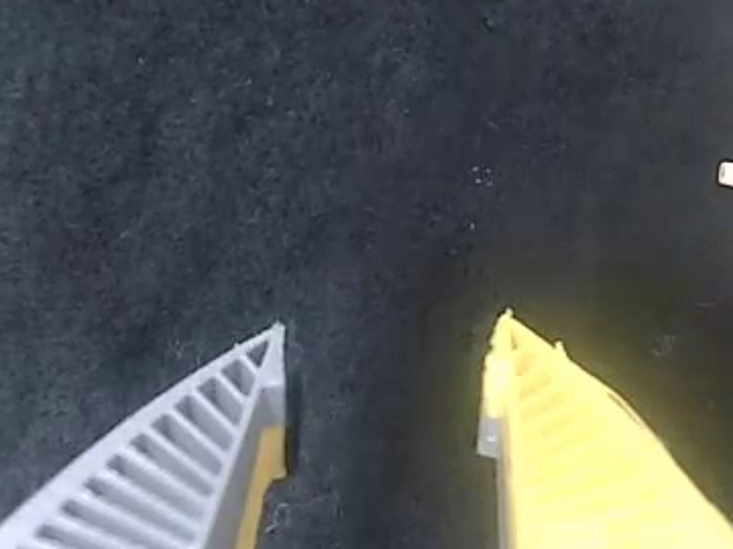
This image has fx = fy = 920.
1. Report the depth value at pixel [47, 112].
Pixel [47, 112] is at a depth of 16.1 centimetres.
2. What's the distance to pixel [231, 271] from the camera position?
From the look of it, pixel [231, 271] is 16.1 centimetres from the camera.
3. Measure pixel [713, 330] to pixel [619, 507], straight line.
Going straight from pixel [713, 330] to pixel [619, 507] covers 7.6 centimetres.
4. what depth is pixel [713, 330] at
The distance from the camera to pixel [713, 330] is 16.1 centimetres.
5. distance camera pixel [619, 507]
From the lens, pixel [619, 507] is about 9.5 centimetres away.
